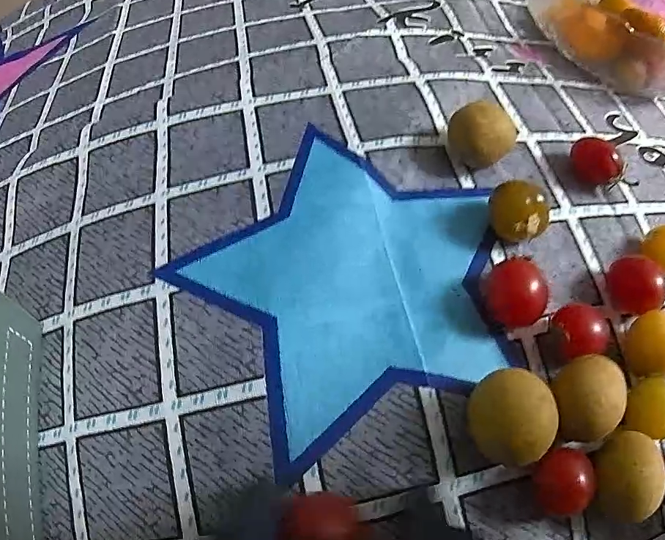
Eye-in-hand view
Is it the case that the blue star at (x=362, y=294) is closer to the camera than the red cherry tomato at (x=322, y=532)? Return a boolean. False
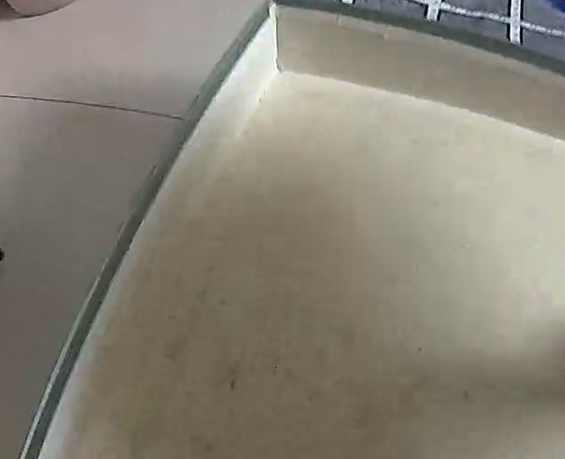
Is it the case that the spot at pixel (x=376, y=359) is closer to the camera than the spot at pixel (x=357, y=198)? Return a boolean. True
